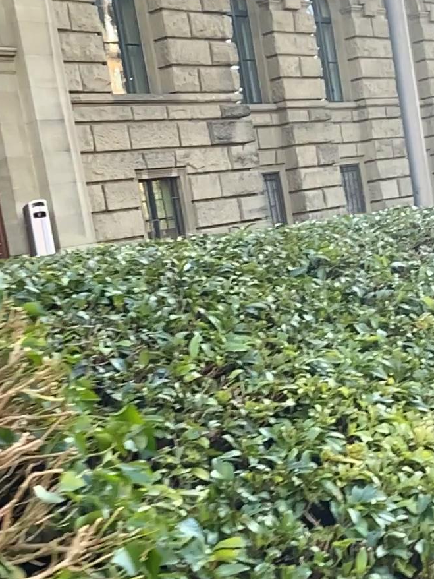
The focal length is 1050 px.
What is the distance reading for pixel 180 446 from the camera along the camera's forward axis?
242 centimetres

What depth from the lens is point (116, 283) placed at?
317 cm

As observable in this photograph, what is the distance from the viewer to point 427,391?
298 cm

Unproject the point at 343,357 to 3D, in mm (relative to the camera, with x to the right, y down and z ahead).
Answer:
(366, 196, 3015)

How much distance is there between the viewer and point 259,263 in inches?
143

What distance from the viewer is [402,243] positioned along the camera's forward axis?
425cm

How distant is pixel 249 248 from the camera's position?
3849mm

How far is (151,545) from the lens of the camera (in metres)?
1.79

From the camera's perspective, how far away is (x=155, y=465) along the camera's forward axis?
7.91 ft

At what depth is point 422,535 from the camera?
234 centimetres

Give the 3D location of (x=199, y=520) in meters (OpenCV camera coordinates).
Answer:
(-0.03, 0.47, 2.16)
